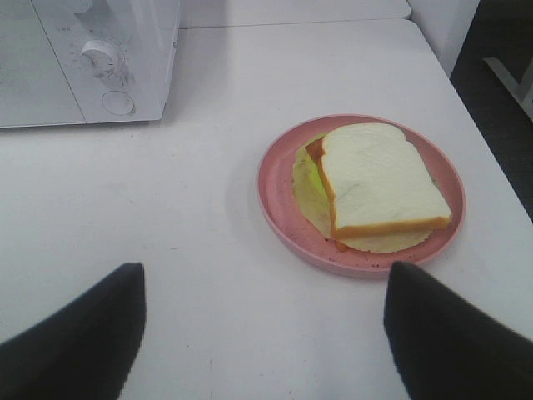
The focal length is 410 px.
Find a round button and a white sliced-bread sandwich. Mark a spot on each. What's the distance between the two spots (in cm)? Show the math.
Round button: pixel (117, 102), depth ≈ 49.2 cm
White sliced-bread sandwich: pixel (381, 192), depth ≈ 39.8 cm
Difference in the image plane ≈ 30.3 cm
Depth difference = 49.2 - 39.8 = 9.4 cm
Distance = sqrt(difference in the image plane^2 + depth difference^2) = sqrt(30.3^2 + 9.4^2) = 31.7 cm
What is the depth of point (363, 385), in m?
0.336
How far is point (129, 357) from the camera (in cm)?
10.7
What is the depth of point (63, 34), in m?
0.424
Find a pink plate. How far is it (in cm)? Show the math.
Position in the image: (284, 217)
Opposite edges: (259, 196), (464, 196)
Apparent size = 464 - 259 = 205 px
Physical size ≈ 20.6 cm
Depth = focal length * physical size / apparent size = 410 * 20.6 / 205 = 41.2 cm
